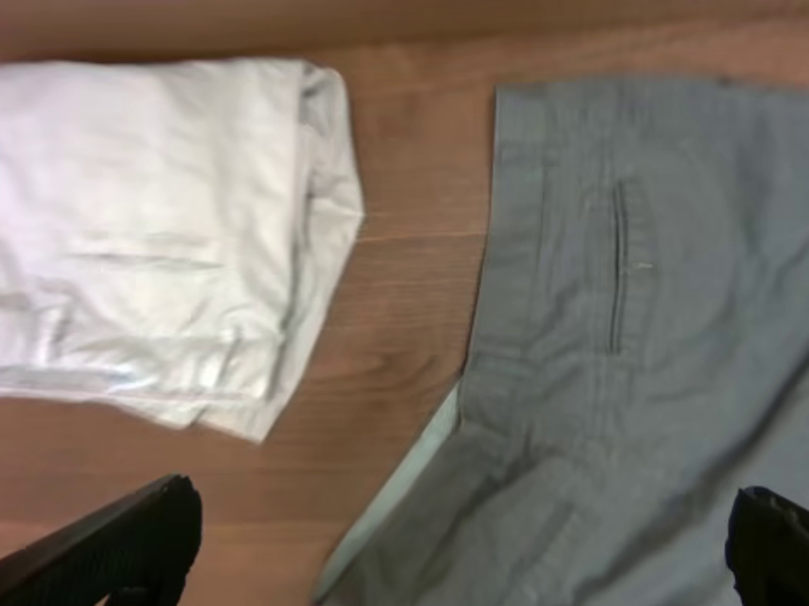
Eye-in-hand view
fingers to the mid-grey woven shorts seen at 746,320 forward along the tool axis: 11 inches
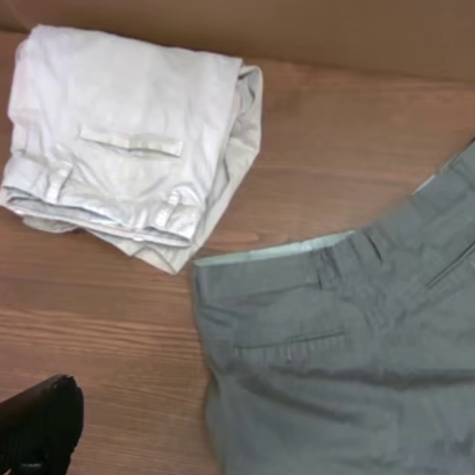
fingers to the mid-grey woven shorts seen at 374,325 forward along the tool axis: 14 inches
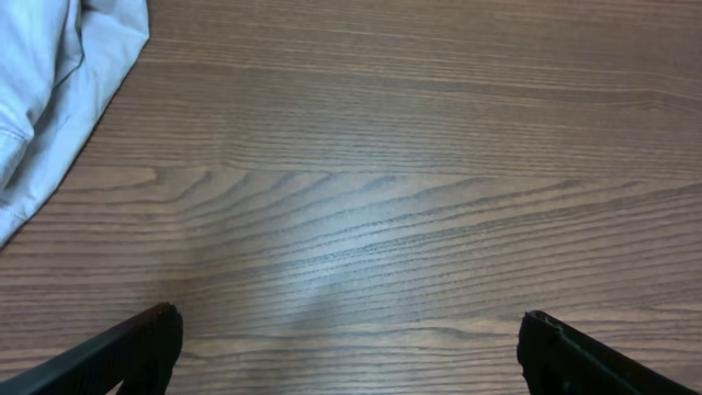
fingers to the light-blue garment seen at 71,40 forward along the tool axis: 8 inches
